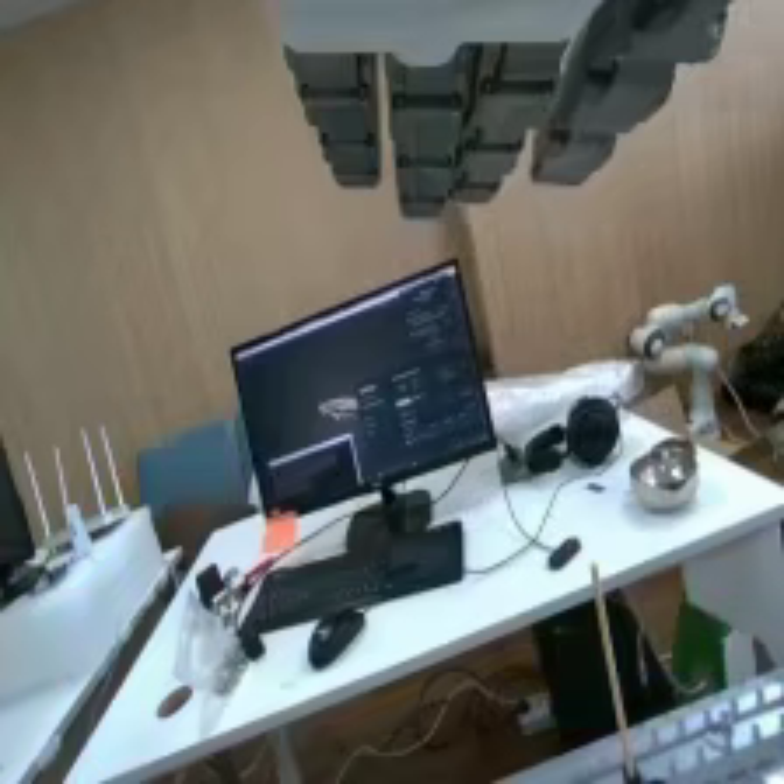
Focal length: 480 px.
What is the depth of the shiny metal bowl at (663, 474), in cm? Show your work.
Real size ≈ 12.4 cm
Endpoints: (663, 439), (663, 509)
Apparent size = 509 - 439 = 70 px
Distance from the camera = focal length × real size / apparent size = 480 × 12.4 / 70 = 85.0 cm
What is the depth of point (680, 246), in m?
2.700
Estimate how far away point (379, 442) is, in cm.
107.2
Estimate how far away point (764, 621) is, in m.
0.783
